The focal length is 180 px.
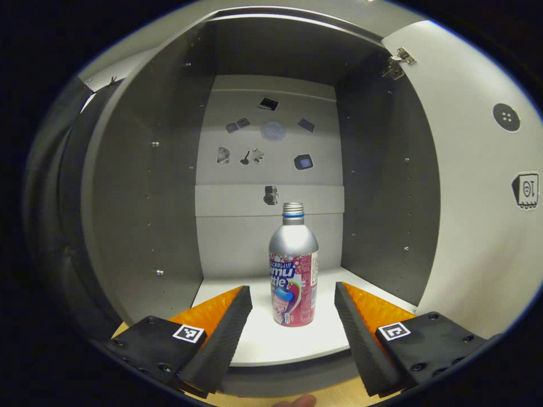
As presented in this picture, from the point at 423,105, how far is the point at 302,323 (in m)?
0.418

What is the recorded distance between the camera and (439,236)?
6.29 inches

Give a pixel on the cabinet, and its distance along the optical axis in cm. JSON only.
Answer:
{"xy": [155, 169], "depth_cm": 19.9}

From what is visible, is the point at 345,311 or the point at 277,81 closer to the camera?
the point at 345,311

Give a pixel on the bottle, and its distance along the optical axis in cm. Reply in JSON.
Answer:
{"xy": [292, 271], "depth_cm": 19.7}

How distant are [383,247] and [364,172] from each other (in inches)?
7.34

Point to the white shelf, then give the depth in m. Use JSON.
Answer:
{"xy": [292, 339], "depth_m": 0.177}

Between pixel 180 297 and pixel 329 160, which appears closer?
pixel 180 297

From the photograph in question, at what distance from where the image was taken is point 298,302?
20.0 cm

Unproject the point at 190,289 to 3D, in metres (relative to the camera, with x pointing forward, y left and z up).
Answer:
(0.289, 0.161, -0.186)

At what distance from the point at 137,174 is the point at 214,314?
17.0 cm

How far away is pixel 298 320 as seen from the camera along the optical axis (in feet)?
0.669

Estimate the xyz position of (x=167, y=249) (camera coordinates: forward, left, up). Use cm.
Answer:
(22.7, 15.4, -7.4)

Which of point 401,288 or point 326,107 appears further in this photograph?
point 326,107

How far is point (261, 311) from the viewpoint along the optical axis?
0.258 m

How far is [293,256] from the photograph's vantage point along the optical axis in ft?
0.651

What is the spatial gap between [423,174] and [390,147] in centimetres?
9.7

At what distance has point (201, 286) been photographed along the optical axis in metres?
0.356

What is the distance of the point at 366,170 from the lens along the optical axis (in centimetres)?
34.7

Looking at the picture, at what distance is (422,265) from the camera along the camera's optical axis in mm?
187
